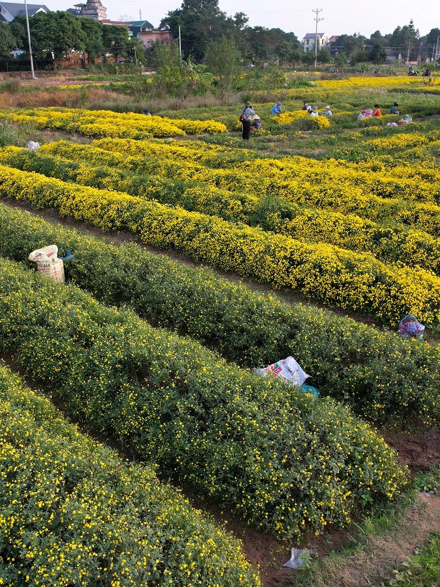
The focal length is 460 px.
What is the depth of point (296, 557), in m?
4.336
